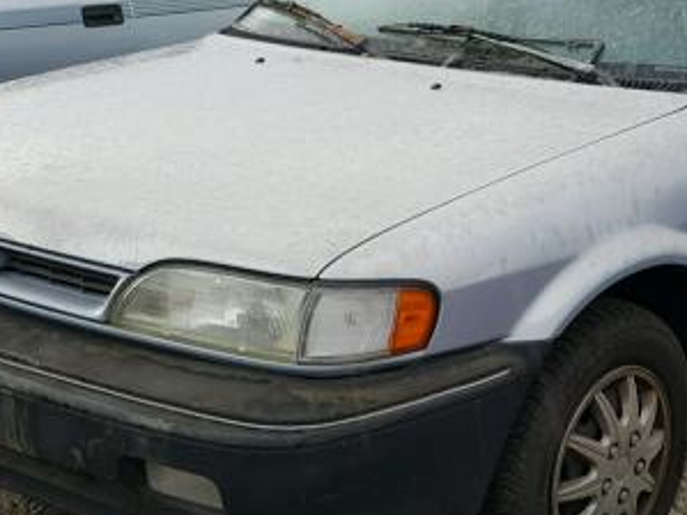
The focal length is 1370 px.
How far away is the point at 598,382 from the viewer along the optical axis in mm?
2793

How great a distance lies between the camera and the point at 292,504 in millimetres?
2368

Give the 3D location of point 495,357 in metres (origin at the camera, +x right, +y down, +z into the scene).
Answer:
(0.28, 0.19, 2.56)

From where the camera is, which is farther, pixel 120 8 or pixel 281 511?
pixel 120 8

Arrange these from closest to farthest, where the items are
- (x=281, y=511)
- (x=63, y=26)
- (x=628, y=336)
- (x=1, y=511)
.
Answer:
(x=281, y=511) < (x=628, y=336) < (x=1, y=511) < (x=63, y=26)

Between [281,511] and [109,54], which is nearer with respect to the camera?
[281,511]

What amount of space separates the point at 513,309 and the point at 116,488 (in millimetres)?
810

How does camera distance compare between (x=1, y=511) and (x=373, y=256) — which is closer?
(x=373, y=256)

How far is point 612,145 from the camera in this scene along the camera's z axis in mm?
2858

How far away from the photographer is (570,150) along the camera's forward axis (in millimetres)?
2818

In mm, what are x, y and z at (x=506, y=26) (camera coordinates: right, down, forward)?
(410, -579, 3435)

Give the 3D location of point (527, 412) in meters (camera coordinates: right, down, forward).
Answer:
(0.36, 0.31, 2.68)

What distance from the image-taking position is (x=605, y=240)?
2.75 metres

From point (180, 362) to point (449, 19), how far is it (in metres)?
1.42

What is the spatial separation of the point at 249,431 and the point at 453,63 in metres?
1.35

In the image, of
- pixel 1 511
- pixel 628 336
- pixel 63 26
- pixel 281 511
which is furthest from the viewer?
pixel 63 26

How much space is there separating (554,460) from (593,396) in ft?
0.57

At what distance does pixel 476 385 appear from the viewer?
2.51 metres

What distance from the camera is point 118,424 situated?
2451 millimetres

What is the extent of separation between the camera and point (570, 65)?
10.6 ft

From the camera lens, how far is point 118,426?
8.04ft

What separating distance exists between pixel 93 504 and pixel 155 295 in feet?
1.40

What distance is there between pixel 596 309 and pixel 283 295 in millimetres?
746
